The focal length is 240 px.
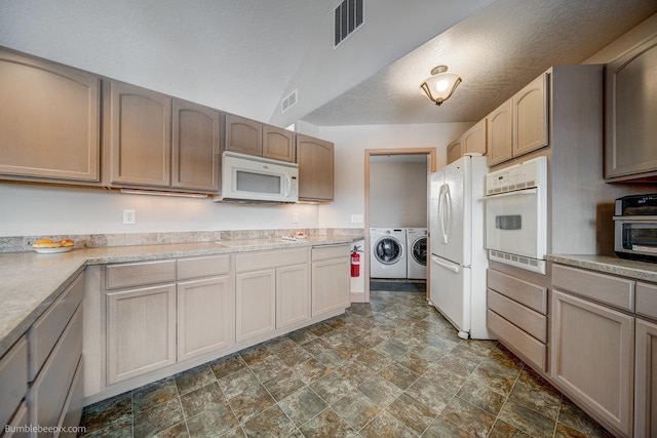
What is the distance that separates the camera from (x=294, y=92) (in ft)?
10.1

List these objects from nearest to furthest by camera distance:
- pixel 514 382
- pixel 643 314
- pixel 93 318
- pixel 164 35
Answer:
1. pixel 643 314
2. pixel 93 318
3. pixel 514 382
4. pixel 164 35

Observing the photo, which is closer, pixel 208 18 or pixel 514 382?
pixel 514 382

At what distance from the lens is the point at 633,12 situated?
4.85 ft

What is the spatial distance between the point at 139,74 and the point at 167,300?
227 cm

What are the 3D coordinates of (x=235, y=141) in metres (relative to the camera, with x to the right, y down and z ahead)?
(-0.86, -0.72, 2.19)

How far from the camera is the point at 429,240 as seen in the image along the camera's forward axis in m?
3.00

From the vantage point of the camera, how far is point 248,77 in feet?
9.63

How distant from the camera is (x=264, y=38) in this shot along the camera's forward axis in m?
2.59

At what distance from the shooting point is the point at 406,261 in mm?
4375

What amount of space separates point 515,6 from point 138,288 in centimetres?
291

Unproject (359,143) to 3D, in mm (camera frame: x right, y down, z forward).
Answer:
(434, -1052, 3264)

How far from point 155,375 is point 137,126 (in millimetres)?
1762

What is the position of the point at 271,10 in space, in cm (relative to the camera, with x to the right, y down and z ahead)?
(-56, -206, 233)

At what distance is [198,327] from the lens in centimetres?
173

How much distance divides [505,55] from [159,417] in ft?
11.2

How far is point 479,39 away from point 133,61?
2.98 m

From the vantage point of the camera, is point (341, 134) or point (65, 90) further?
point (341, 134)

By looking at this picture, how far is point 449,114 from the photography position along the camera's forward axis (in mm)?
2875

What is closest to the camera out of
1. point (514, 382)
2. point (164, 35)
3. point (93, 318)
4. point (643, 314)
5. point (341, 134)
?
point (643, 314)

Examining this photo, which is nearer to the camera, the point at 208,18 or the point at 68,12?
the point at 68,12

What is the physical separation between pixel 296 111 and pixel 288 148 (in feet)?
2.49

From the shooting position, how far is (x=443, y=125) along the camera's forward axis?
3121mm
